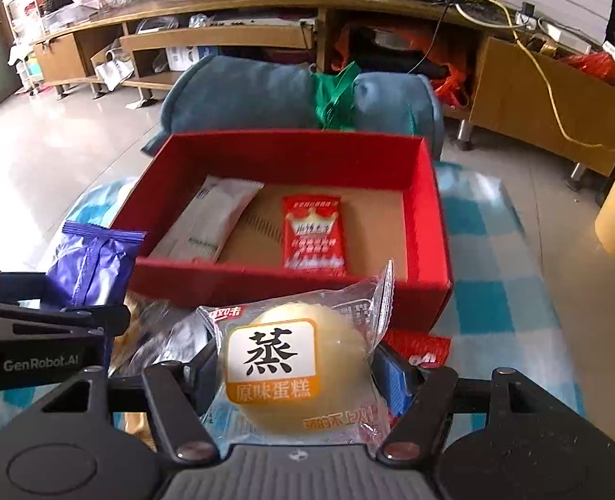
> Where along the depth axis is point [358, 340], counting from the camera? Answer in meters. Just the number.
0.117
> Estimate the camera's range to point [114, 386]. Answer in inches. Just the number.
3.0
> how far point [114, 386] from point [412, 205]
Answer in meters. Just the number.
0.331
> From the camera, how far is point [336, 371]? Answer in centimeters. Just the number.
10.7
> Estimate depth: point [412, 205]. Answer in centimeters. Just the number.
35.4
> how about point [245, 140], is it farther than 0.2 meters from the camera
Yes
